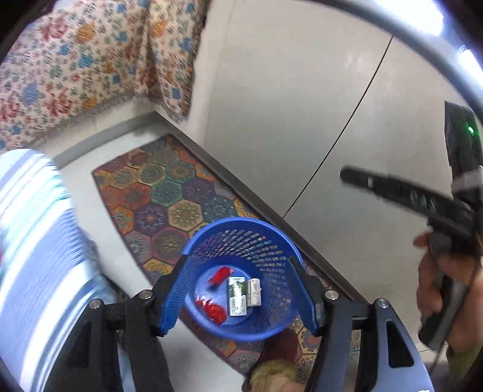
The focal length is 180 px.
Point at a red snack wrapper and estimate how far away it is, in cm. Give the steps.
Pixel: (220, 274)
Opposite edges: (211, 284), (229, 267)
Size in the image = sqrt((229 - 211)^2 + (284 - 267)^2) = 25 px
Physical size ≈ 7.3 cm
Distance from the camera = focal length * physical size / size in the image = 180 * 7.3 / 25 = 52.6 cm
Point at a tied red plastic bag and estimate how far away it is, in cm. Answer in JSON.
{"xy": [215, 311], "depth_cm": 45.1}
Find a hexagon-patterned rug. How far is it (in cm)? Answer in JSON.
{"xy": [163, 193], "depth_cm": 67.5}
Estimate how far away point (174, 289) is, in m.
0.080
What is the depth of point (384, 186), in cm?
10.3
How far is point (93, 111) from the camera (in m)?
0.552
